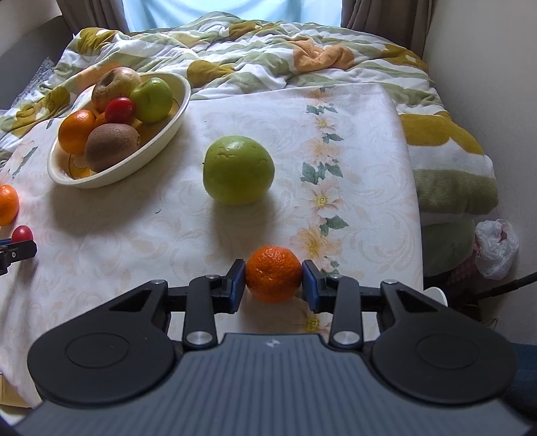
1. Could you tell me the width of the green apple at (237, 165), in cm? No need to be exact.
5 cm
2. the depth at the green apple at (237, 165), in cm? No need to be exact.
17 cm
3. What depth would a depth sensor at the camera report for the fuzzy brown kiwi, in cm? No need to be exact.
20 cm
